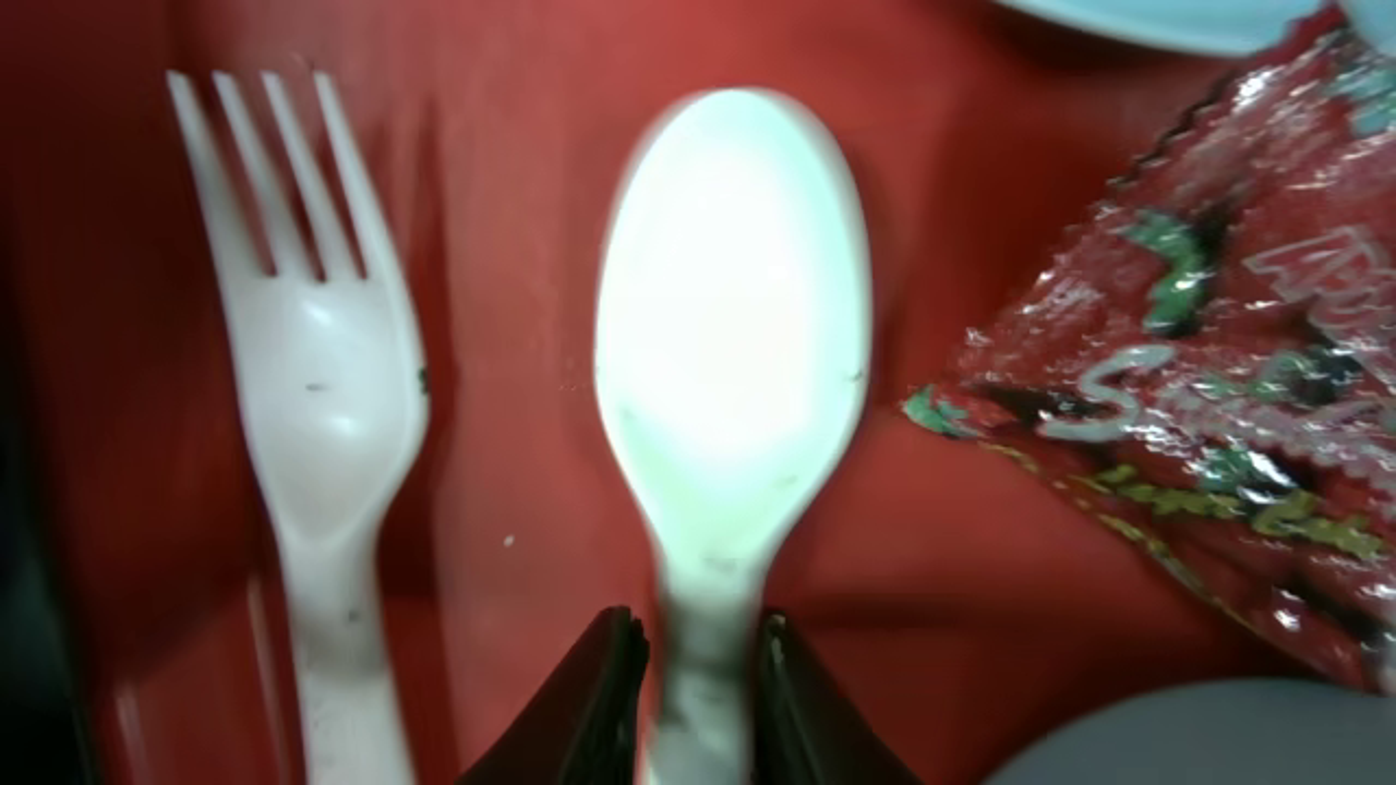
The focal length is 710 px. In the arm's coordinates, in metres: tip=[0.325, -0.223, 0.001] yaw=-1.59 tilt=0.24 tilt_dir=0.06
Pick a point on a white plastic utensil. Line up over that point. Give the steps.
White plastic utensil: at (321, 334)
Where the gripper would land: (692, 626)
Offset right in the picture ≈ -0.048 m
Offset up in the picture ≈ 0.041 m
Picture right, in the arm's axes = (cos(yaw), sin(yaw)) = (cos(-1.59), sin(-1.59)) = (-0.019, -1.000)
Picture up, in the arm's axes = (-sin(yaw), cos(yaw)) = (1.000, -0.019)
Move = offset right × picture right + offset up × picture up = -0.048 × (-0.019, -1.000) + 0.041 × (1.000, -0.019) = (0.042, 0.047) m
Goal = tip + move = (0.325, -0.223) + (0.042, 0.047) = (0.367, -0.176) m
Distance to move = √(0.042² + 0.047²) = 0.063 m
Lined up already (within 0.02 m)? 0.063 ≥ 0.02, so no
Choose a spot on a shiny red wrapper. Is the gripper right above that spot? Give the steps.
Shiny red wrapper: at (1174, 380)
Where the gripper would land: (692, 626)
Offset right in the picture ≈ 0.056 m
Offset up in the picture ≈ 0.038 m
Picture right, in the arm's axes = (cos(yaw), sin(yaw)) = (cos(-1.59), sin(-1.59)) = (-0.019, -1.000)
Picture up, in the arm's axes = (-sin(yaw), cos(yaw)) = (1.000, -0.019)
Move = offset right × picture right + offset up × picture up = 0.056 × (-0.019, -1.000) + 0.038 × (1.000, -0.019) = (0.037, -0.057) m
Goal = tip + move = (0.325, -0.223) + (0.037, -0.057) = (0.362, -0.280) m
Distance to move = √(0.037² + (-0.057)²) = 0.068 m
Lined up (within 0.02 m)? 0.068 ≥ 0.02, so no
